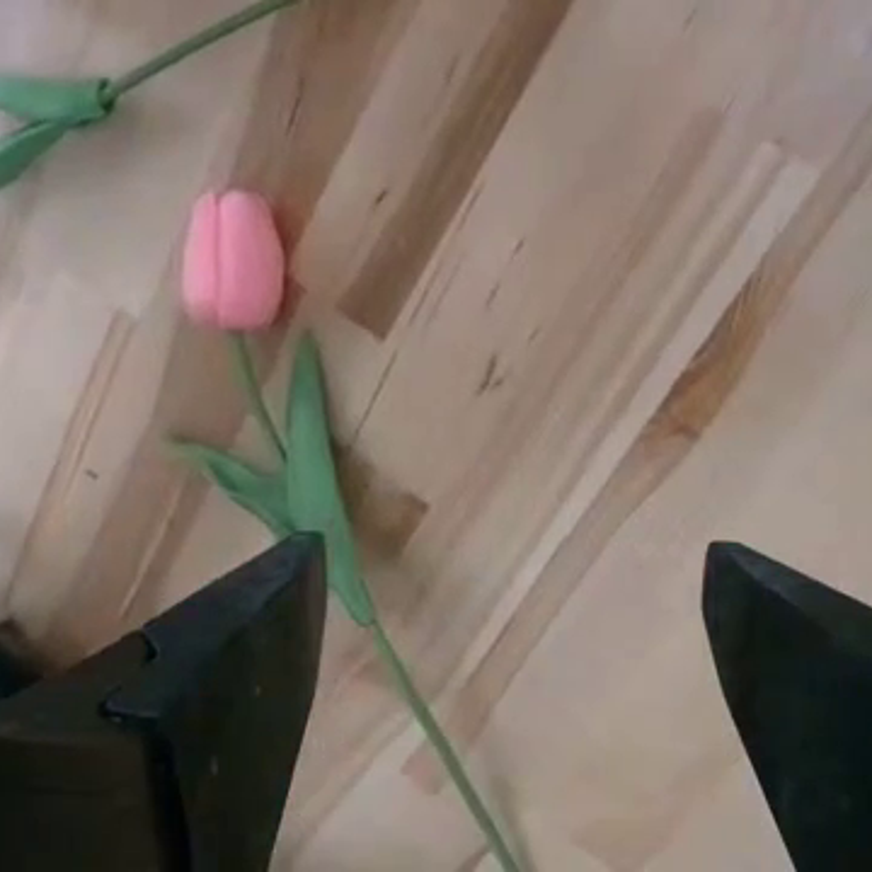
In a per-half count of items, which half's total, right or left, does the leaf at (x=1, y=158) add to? left
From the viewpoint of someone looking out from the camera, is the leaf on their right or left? left
